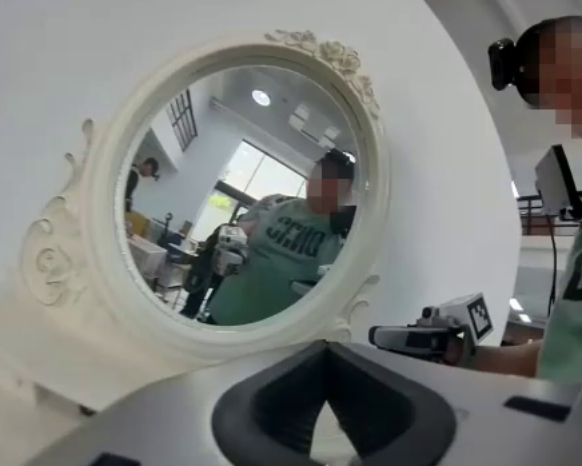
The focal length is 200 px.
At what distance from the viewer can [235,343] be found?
321 mm

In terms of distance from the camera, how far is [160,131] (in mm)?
314

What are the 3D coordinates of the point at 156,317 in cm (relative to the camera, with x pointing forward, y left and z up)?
(29.1, 22.2, -13.2)

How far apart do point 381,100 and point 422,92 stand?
0.23 m

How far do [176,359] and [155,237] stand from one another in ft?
0.68

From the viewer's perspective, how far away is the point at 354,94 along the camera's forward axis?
386 mm

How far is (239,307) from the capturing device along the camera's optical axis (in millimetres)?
352

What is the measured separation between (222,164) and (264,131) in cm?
10.5

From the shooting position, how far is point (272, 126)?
1.239 feet

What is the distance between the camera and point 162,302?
0.31m

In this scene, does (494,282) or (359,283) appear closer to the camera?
(359,283)

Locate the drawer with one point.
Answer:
(10, 375)

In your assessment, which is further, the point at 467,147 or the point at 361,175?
the point at 467,147

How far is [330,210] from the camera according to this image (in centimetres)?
40.5

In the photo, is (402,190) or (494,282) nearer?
(402,190)

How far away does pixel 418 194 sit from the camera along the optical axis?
448 mm

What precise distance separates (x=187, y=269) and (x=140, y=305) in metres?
0.10

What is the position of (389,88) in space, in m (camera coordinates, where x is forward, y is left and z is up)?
(0.427, -0.241, 0.384)
